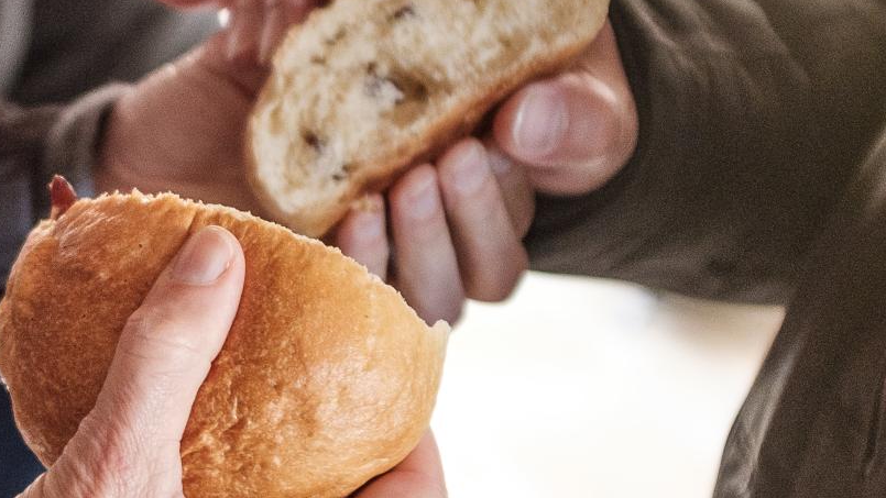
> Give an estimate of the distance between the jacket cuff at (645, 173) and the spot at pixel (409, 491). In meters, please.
The estimated distance from the spot at pixel (409, 491) to the jacket cuff at (645, 173) is 0.134 m.
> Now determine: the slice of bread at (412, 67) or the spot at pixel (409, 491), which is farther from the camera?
As for the slice of bread at (412, 67) and the spot at pixel (409, 491), the farther away is the slice of bread at (412, 67).
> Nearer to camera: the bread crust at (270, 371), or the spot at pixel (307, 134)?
Between the bread crust at (270, 371) and the spot at pixel (307, 134), the one that comes first in depth is the bread crust at (270, 371).
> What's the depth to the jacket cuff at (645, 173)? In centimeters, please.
The jacket cuff at (645, 173) appears at a camera distance of 43.7 cm.
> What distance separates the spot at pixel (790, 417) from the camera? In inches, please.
The spot at pixel (790, 417) sits 14.1 in from the camera.
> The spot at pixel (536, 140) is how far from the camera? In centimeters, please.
From the viewpoint of this photo, the spot at pixel (536, 140) is 42.6 cm away.
